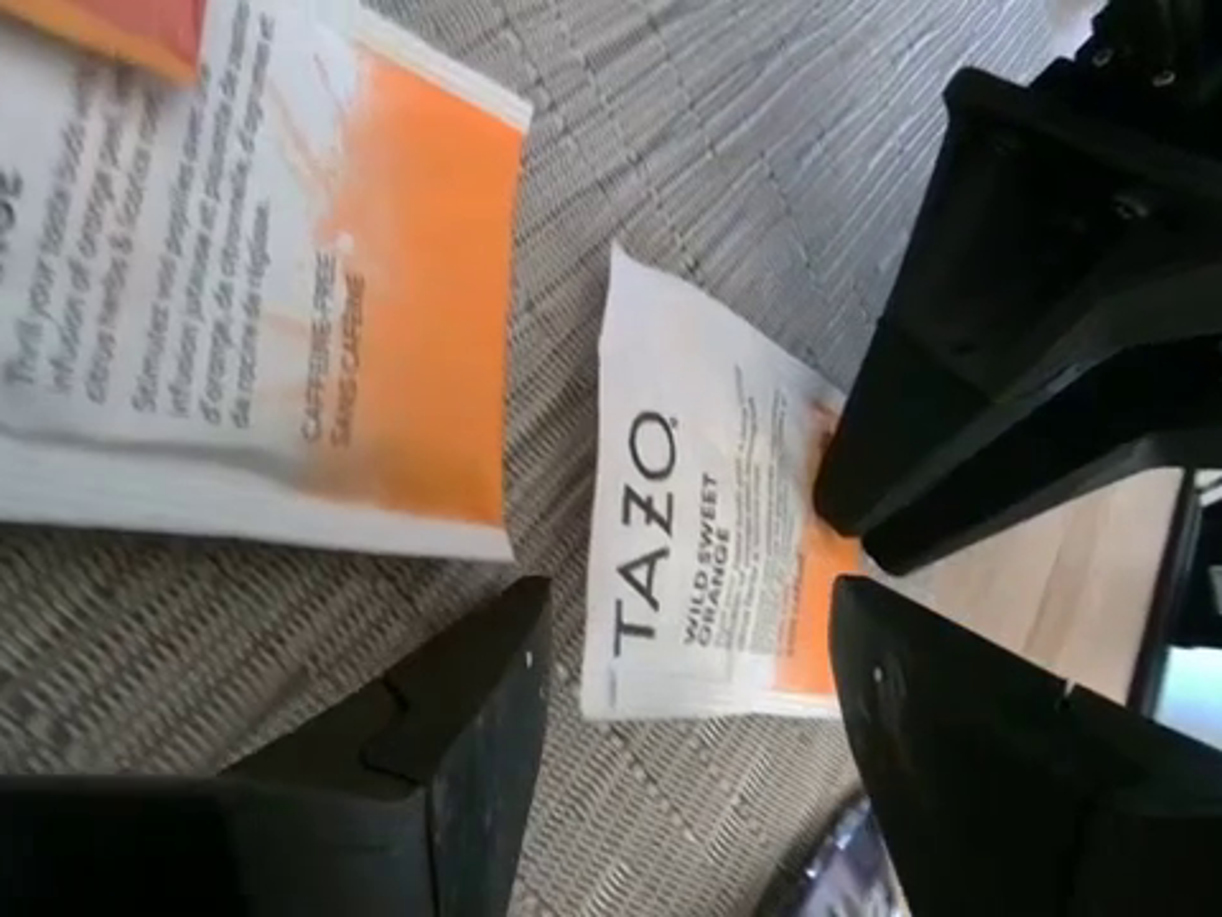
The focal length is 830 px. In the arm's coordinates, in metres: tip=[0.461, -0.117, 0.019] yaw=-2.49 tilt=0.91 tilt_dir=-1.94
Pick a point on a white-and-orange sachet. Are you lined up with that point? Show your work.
White-and-orange sachet: pixel (698, 551)
Where the gripper would land if lowered straight down: (594, 604)
Gap right in the image ≈ 0.024 m
Gap up in the image ≈ 0.007 m
Image right, in the arm's axes = (cos(yaw), sin(yaw)) = (cos(-2.49), sin(-2.49)) = (-0.795, -0.606)
Image up, in the arm's axes = (-sin(yaw), cos(yaw)) = (0.606, -0.795)
Move = gap right × image right + gap up × image up = 0.024 × (-0.795, -0.606) + 0.007 × (0.606, -0.795) = (-0.015, -0.020) m
New position = tip + move = (0.461, -0.117) + (-0.015, -0.020) = (0.446, -0.137) m
Length of the move = √((-0.015)² + (-0.020)²) = 0.025 m
Lined up (within 0.02 m)? 0.025 ≥ 0.02, so no
